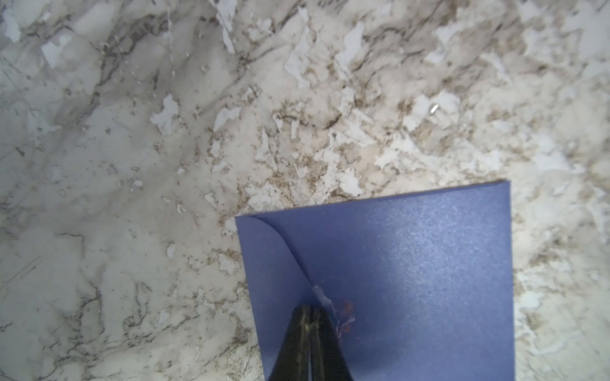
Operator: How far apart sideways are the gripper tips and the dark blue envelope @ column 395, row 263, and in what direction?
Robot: The arm's lateral step to align the jaws with the dark blue envelope @ column 395, row 263 is 0.035 meters to the right.
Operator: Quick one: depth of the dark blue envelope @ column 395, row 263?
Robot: The distance from the camera to the dark blue envelope @ column 395, row 263 is 0.085 meters.
